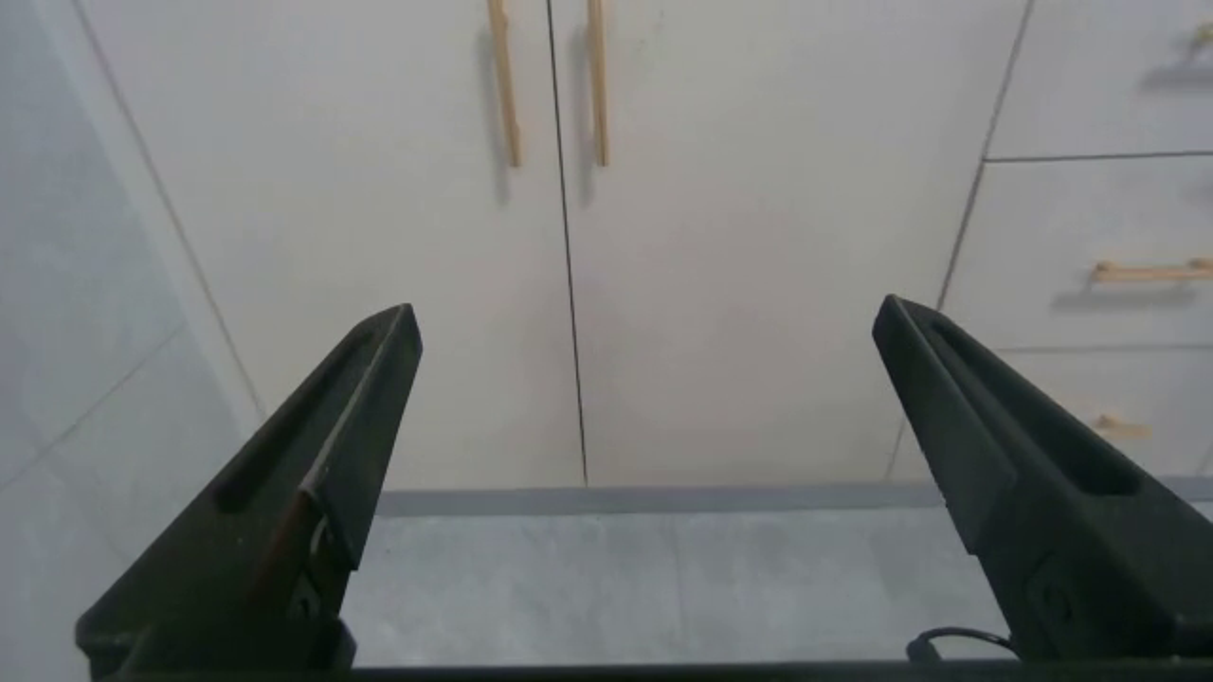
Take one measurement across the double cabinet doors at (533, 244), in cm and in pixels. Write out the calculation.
Actual size ~ 78.7 cm
Opposite edges: (188, 244), (954, 244)
Size in the image = 954 - 188 = 766 px
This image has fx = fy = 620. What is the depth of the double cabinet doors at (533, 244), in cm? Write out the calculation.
Distance from the camera = focal length * actual size / size in the image = 620 * 78.7 / 766 = 63.7 cm
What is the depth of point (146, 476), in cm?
62.1
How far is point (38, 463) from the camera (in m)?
0.51
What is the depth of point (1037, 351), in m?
0.72
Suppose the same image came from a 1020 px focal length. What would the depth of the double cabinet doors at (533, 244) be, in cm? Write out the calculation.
Distance from the camera = focal length * actual size / size in the image = 1020 * 78.7 / 766 = 104.8 cm
